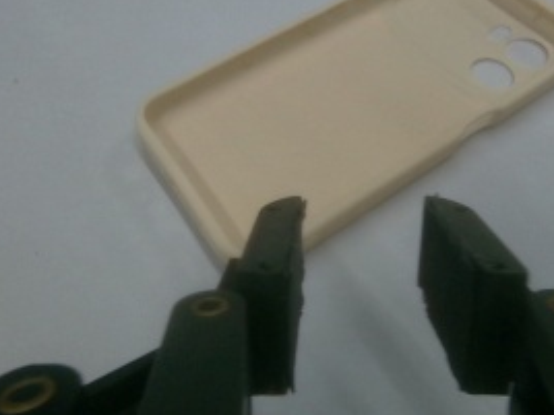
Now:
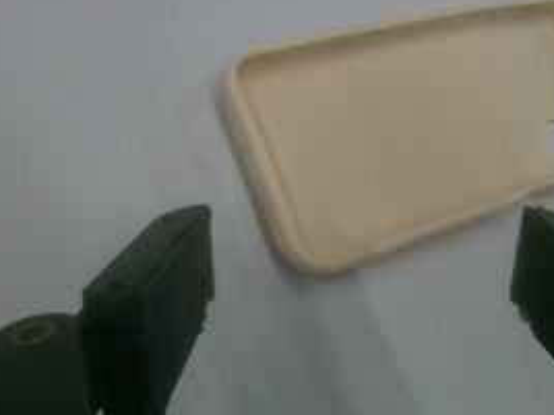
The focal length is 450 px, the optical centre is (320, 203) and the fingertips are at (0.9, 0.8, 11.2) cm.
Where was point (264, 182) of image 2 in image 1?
[188, 203]
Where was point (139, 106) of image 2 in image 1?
[70, 174]
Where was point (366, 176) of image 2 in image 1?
[296, 167]
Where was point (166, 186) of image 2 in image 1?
[105, 236]
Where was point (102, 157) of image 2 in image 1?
[44, 227]
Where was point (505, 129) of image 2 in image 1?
[430, 82]
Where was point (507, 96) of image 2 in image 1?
[425, 53]
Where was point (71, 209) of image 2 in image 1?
[23, 280]
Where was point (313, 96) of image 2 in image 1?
[227, 114]
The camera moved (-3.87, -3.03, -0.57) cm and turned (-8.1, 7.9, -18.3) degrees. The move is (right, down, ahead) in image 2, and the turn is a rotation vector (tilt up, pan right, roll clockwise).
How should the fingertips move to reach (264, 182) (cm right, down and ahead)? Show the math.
Match in image 1: (188, 203)
Lens distortion: small
Without the rotation = (188, 203) rotated by (8.1, -7.9, 18.3) degrees = (133, 83)
Disparity in x = 133 - 264 = -131 px
Pixels from centre = 133 - 320 = -187 px
Depth = (focal length * move right - pixels from centre * move ahead) / disparity = (450 * (-3.87) - (-187) * (-0.57)) / (-131) = (-1741.5 - 106.59) / (-131) = -1848.09 / (-131) = 14.1 cm
Right of the camera = (x - centre x) * depth / focal length = (264 - 320) * 14.1 / 450 = -1.8 cm
Down from the camera = (y - centre y) * depth / focal length = (182 - 203) * 14.1 / 450 = -0.7 cm
Offset = (right, down, depth) - fingertips = (-1.8, -0.7, 14.1) - (0.9, 0.8, 11.2) = (-2.7, -1.5, 2.9) cm
Between the fingers? no
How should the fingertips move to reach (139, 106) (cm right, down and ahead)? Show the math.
Match in image 1: (70, 174)
Lens distortion: small
Without the rotation = (70, 174) rotated by (8.1, -7.9, 18.3) degrees = (8, 6)
Disparity in x = 8 - 139 = -131 px
Pixels from centre = 8 - 320 = -312 px
Depth = (focal length * move right - pixels from centre * move ahead) / disparity = (450 * (-3.87) - (-312) * (-0.57)) / (-131) = (-1741.5 - 177.84) / (-131) = -1919.34 / (-131) = 14.7 cm
Right of the camera = (x - centre x) * depth / focal length = (139 - 320) * 14.7 / 450 = -5.9 cm
Down from the camera = (y - centre y) * depth / focal length = (106 - 203) * 14.7 / 450 = -3.2 cm
Offset = (right, down, depth) - fingertips = (-5.9, -3.2, 14.7) - (0.9, 0.8, 11.2) = (-6.8, -4.0, 3.5) cm
Between the fingers? no
